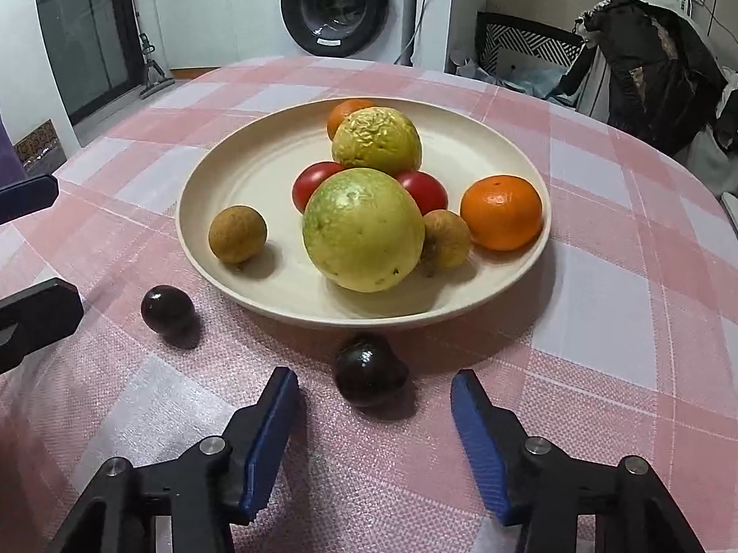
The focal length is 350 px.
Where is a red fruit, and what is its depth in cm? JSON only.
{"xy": [308, 182], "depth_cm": 15.7}
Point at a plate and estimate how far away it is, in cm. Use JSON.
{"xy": [254, 166], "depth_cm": 21.1}
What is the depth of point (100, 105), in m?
1.605
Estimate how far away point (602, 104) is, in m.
0.692
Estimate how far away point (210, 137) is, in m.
0.262
